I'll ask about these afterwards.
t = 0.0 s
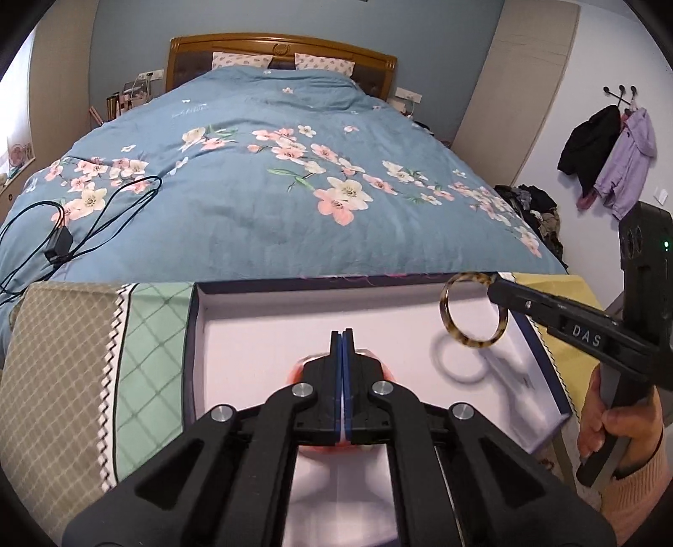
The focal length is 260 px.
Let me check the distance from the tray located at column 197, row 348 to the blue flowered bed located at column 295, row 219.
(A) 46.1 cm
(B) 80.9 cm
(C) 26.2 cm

C

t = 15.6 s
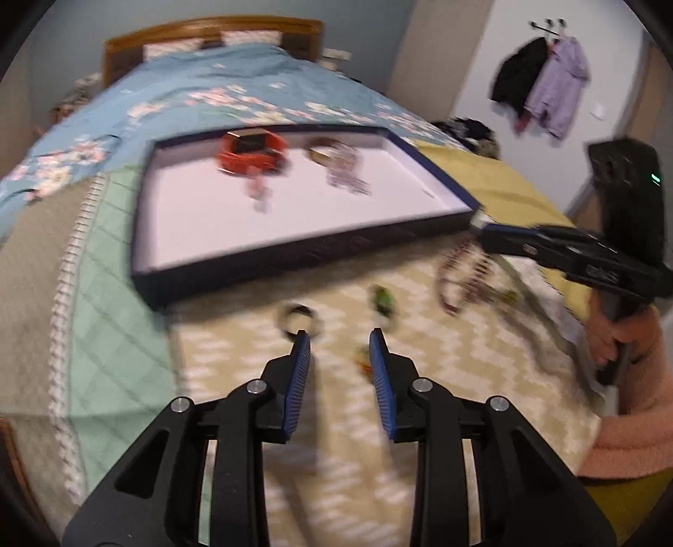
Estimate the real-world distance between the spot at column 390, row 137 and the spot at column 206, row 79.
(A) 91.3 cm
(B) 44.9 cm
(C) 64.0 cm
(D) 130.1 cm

A

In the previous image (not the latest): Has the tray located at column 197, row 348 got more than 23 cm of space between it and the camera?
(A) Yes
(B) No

B

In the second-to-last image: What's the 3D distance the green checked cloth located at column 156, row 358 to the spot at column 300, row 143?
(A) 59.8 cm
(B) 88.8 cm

A

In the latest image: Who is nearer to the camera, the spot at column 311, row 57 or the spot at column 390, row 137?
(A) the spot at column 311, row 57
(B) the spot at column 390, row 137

B

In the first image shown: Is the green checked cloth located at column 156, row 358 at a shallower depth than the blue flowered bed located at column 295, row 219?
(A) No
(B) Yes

B

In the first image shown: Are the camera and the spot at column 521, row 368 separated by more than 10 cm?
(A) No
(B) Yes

B

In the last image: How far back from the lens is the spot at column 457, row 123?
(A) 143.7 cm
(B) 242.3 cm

A

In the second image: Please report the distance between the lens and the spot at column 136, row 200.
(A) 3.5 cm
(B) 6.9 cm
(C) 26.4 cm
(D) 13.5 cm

D

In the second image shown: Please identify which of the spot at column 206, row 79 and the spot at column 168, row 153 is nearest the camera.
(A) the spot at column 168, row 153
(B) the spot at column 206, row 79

A

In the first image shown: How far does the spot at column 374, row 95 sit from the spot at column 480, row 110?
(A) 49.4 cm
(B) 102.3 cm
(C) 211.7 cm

B

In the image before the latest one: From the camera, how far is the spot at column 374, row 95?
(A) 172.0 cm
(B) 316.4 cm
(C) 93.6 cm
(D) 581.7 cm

A

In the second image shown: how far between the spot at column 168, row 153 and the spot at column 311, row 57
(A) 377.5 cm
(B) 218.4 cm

B

